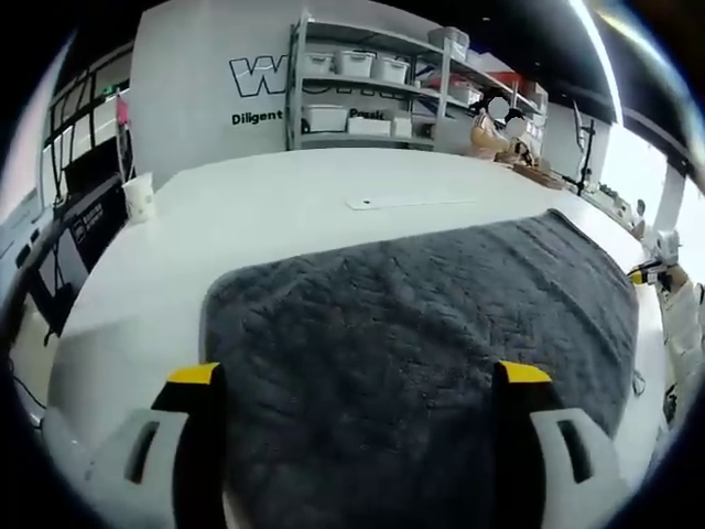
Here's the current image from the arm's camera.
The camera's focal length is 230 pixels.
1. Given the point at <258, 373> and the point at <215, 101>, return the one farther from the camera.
the point at <215, 101>
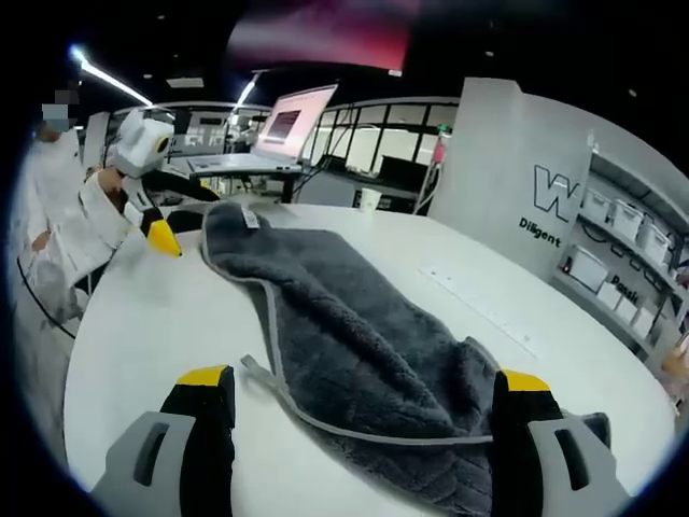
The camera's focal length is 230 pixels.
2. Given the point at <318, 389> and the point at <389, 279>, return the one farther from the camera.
the point at <389, 279>
